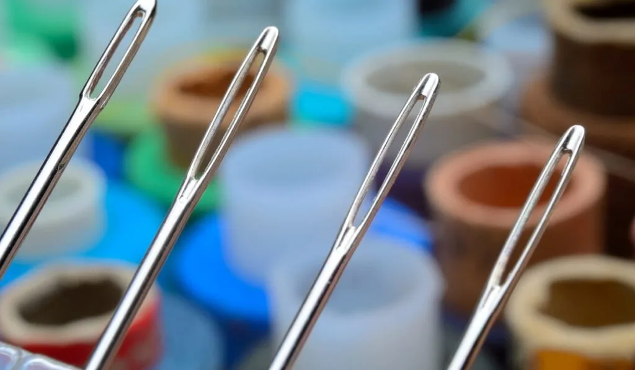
**Question:** The blue spool near (249, 297) — depth?
**Answer:** 103 mm

**Question:** Distance of the thread spool rim near (508, 157) from the lens?
**Answer:** 105 mm

**Question:** So how far away from us is the white spool near (452, 101) in this picture?
**Answer:** 115 mm

**Question:** Is it more than 60 mm from the camera to the spot at (498, 219)?
**Answer:** Yes

